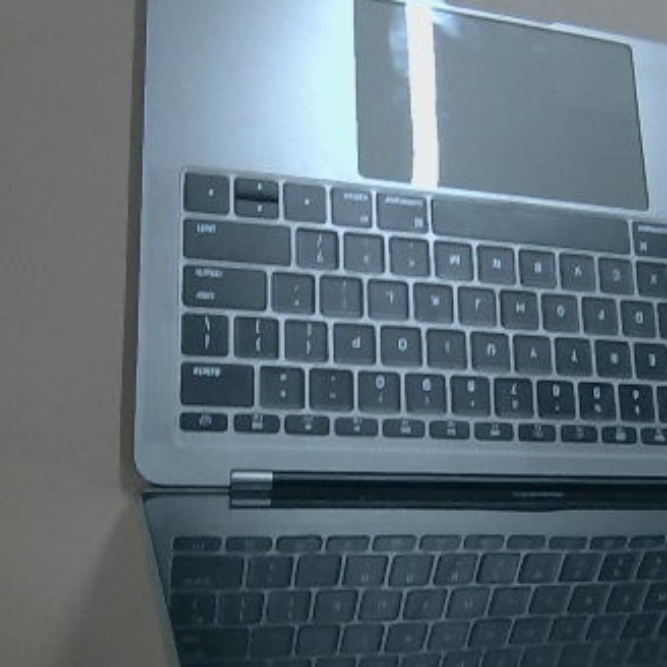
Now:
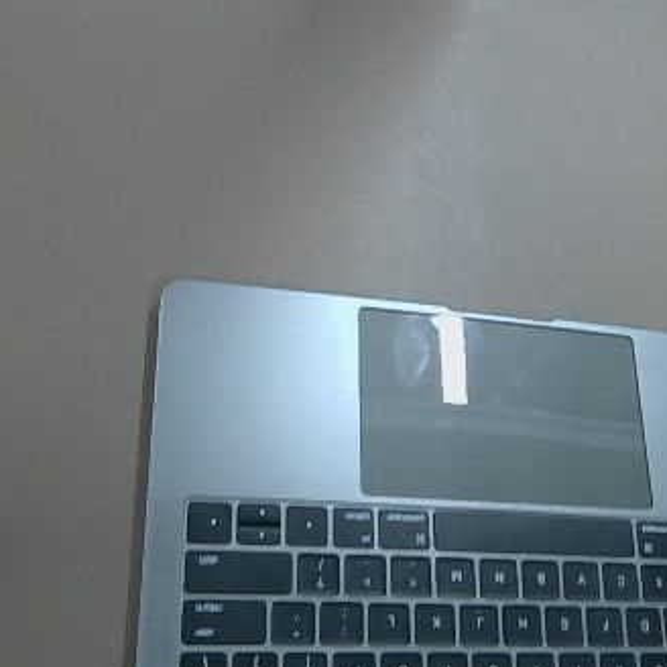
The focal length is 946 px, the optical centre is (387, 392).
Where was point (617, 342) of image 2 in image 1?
[616, 50]
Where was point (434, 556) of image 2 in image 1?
[432, 239]
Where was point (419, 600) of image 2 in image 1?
[418, 280]
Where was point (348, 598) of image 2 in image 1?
[347, 273]
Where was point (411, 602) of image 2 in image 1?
[410, 281]
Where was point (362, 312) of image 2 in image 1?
[358, 0]
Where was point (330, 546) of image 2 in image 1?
[328, 223]
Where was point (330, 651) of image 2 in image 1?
[331, 321]
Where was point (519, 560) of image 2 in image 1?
[516, 249]
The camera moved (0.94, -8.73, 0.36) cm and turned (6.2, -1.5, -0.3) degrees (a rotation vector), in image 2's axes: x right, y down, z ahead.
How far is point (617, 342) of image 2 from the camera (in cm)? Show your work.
In image 1: (616, 50)
Lens distortion: small
Without the rotation = (616, 50) rotated by (-6.2, 1.5, 0.3) degrees = (636, 161)
Parallax in y = 161 - 342 = -181 px
Pixels from centre = 161 - 392 = -231 px
Depth = (focal length · move down - pixels from centre · move ahead) / parallax = (946 · (-8.73) - (-231) · 0.36) / (-181) = (-8258.58 - (-83.16)) / (-181) = -8175.42 / (-181) = 45.2 cm
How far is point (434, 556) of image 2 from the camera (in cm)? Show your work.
In image 1: (432, 239)
Lens distortion: small
Without the rotation = (432, 239) rotated by (-6.2, 1.5, 0.3) degrees = (457, 343)
Parallax in y = 343 - 556 = -213 px
Pixels from centre = 343 - 392 = -49 px
Depth = (focal length · move down - pixels from centre · move ahead) / parallax = (946 · (-8.73) - (-49) · 0.36) / (-213) = (-8258.58 - (-17.64)) / (-213) = -8240.94 / (-213) = 38.7 cm
